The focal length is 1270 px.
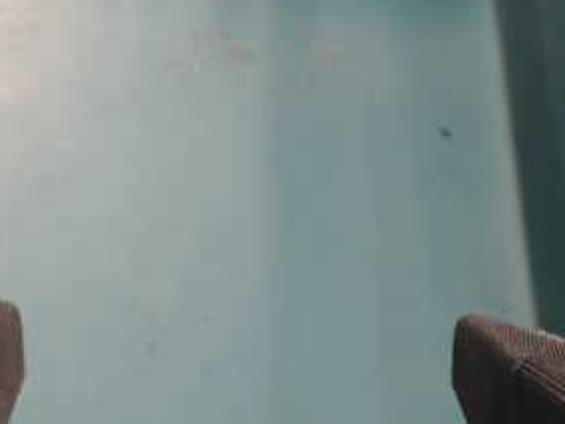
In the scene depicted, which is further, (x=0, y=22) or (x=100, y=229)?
(x=0, y=22)

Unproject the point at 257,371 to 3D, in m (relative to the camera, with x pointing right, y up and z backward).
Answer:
(-0.006, -0.041, -0.321)

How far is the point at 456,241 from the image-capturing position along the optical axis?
1.167 feet

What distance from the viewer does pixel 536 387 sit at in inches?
5.10

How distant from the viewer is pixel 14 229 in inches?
13.62

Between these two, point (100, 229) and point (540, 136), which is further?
point (540, 136)

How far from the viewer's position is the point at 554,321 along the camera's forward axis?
339mm

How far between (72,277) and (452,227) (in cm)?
10.7

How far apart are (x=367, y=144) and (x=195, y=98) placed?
5.4 centimetres

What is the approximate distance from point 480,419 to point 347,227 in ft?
0.673

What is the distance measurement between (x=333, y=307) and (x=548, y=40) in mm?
133

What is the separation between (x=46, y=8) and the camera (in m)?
0.409

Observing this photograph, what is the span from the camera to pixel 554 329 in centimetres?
33.8

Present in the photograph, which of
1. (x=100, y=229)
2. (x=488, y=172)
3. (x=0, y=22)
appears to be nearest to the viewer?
(x=100, y=229)

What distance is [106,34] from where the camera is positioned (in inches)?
15.84

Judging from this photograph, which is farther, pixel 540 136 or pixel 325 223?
pixel 540 136

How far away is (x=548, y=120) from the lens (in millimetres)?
391

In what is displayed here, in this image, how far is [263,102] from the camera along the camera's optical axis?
1.270 ft

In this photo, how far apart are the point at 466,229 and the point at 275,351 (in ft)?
0.229

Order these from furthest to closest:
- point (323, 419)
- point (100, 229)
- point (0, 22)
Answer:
1. point (0, 22)
2. point (100, 229)
3. point (323, 419)

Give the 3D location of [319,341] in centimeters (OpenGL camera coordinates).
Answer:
(1.0, -3.4, -32.9)

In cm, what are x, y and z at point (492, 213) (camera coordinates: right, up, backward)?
(5.9, -0.1, -36.4)

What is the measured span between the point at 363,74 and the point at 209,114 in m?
0.051
